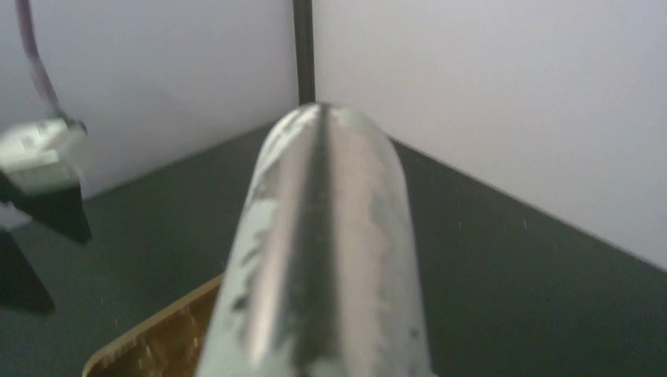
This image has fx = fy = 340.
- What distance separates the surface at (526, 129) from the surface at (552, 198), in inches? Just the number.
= 4.4
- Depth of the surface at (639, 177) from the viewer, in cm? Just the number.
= 41.1
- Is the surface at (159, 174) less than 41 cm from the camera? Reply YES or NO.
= NO
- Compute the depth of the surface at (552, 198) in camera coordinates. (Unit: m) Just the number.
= 0.502
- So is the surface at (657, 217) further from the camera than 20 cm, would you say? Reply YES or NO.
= YES
